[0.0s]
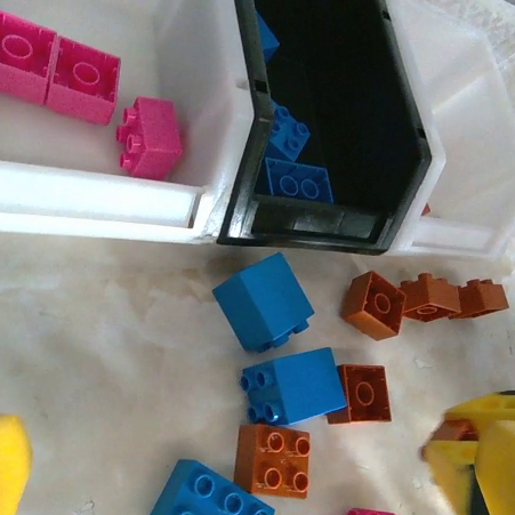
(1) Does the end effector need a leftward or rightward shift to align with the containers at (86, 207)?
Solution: left
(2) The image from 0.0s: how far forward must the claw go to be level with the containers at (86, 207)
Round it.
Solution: 12 cm
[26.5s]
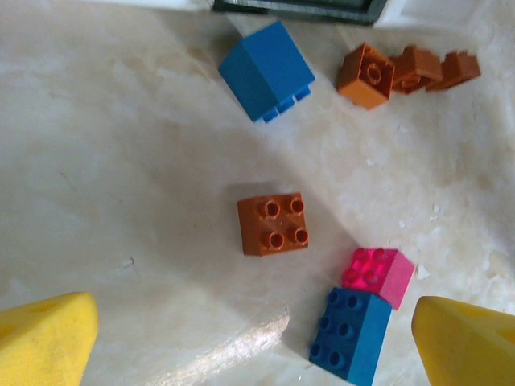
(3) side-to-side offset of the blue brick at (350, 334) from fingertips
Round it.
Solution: 5 cm to the right
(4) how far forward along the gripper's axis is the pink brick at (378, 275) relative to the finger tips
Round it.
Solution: 8 cm
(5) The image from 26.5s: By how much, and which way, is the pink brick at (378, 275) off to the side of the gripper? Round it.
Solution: 7 cm to the right
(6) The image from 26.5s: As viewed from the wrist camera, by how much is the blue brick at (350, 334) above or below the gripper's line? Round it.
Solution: 7 cm down
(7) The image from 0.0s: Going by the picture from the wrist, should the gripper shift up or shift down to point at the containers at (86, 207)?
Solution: up
